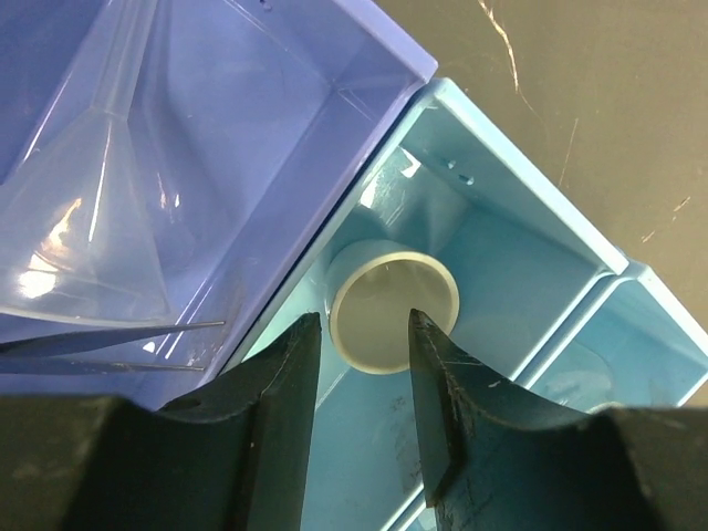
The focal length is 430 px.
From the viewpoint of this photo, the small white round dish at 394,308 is 15.6 centimetres away.
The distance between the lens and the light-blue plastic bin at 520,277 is 14.0 centimetres.
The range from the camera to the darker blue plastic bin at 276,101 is 14.4 centimetres.
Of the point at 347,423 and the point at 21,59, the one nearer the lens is the point at 21,59.
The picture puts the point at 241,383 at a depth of 8.5 centimetres.
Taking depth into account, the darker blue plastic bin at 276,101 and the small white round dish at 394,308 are 8.2 centimetres apart.
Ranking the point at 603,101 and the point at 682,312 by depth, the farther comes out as the point at 603,101.
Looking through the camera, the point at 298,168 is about 13.5 centimetres away.
